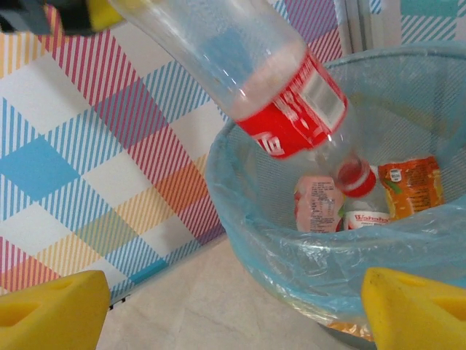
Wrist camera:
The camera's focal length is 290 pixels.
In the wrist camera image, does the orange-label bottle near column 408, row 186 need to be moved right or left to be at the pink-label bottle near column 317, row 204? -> left
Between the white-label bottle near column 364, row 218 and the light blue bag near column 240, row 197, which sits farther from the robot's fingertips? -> the white-label bottle
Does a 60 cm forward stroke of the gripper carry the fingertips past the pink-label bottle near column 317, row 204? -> yes
